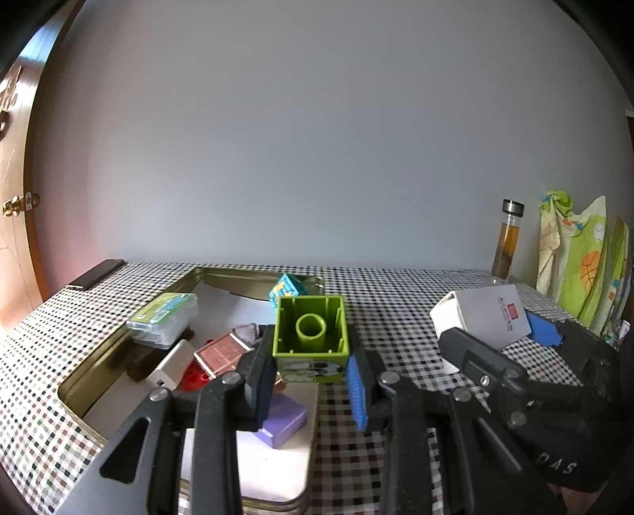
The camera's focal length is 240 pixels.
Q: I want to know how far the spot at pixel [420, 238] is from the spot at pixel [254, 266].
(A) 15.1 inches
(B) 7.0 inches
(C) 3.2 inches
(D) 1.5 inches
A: A
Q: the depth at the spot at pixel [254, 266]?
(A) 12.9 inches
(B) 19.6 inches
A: B
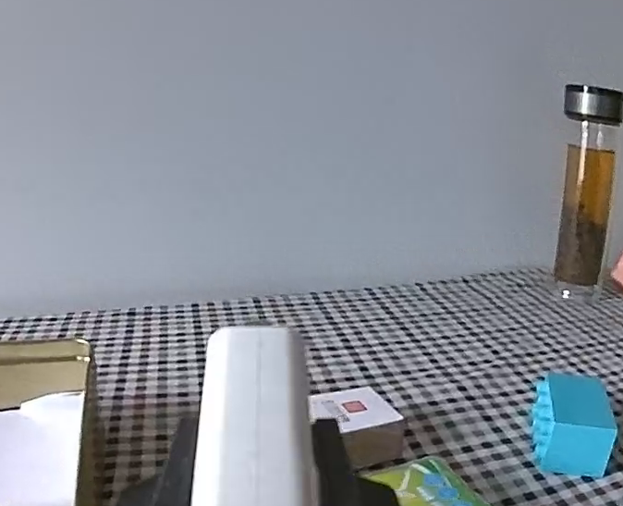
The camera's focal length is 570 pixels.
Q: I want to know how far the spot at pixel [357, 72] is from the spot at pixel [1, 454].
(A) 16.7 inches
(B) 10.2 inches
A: A
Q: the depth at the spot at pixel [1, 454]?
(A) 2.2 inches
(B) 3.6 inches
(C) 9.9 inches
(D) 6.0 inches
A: C
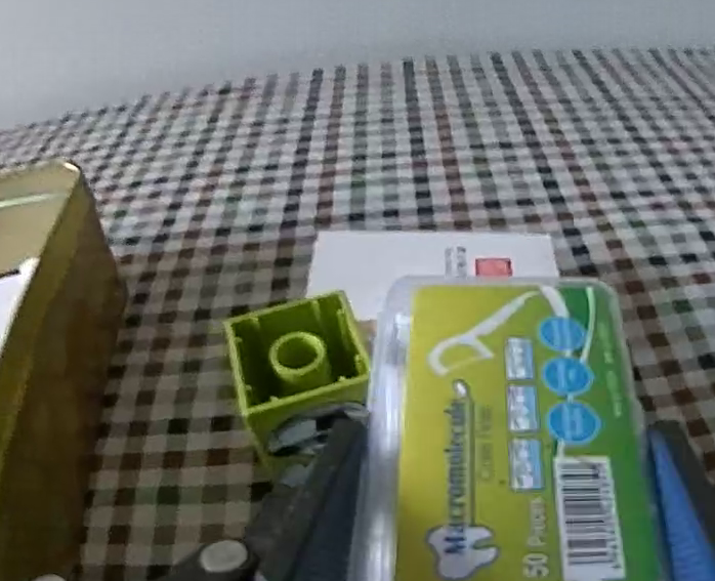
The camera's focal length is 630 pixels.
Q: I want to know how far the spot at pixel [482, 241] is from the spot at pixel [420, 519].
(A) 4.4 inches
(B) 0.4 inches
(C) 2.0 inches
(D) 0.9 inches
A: A
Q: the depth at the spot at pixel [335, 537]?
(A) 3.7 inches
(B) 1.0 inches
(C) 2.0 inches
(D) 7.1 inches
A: A
